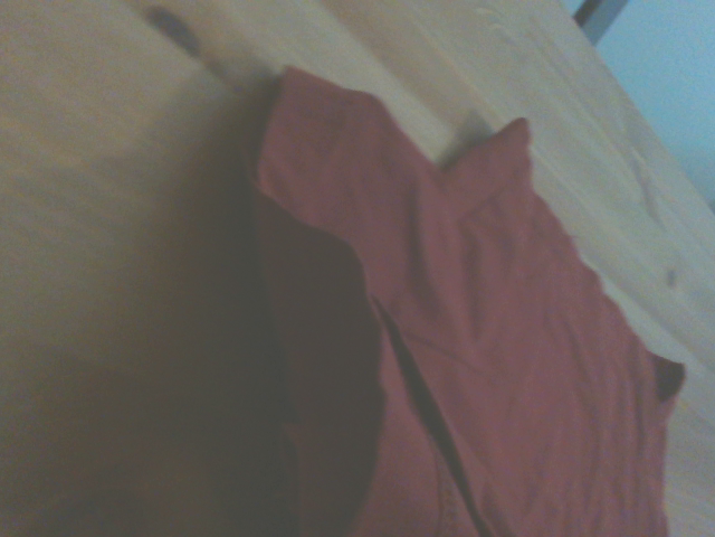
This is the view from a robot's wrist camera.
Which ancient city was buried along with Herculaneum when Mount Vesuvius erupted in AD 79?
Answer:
Pompeii
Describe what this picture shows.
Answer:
A rumpled reddish piece of fabric, apparently a garment, lies on a pale wooden surface in a dim, blurry photo.
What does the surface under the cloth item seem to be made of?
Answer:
It seems to be made of light-colored wood.
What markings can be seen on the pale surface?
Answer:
Wood grain and dark knots
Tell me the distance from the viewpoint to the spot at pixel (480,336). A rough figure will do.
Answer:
The camera is 29 cm from the spot at pixel (480,336).
